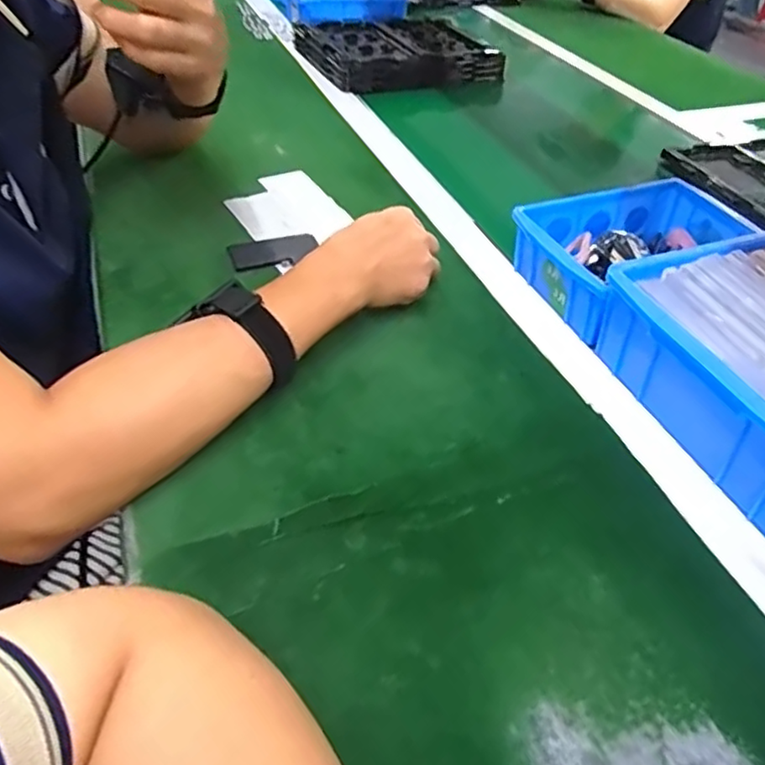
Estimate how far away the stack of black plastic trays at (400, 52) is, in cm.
104.6
